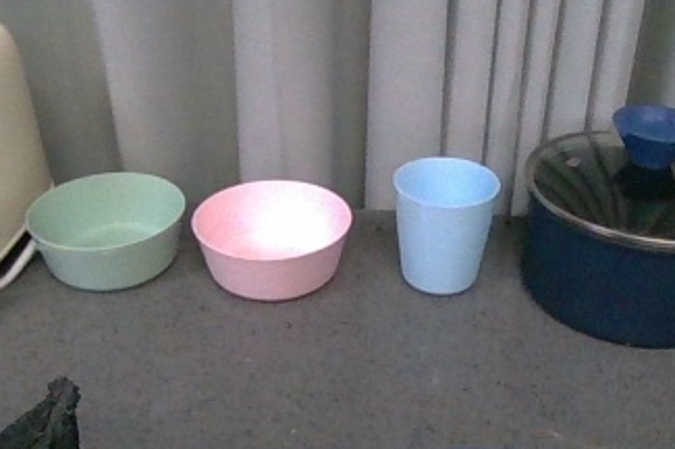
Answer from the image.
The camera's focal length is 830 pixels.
A gripper closing on the green bowl needs an opening of about 11.1 cm.
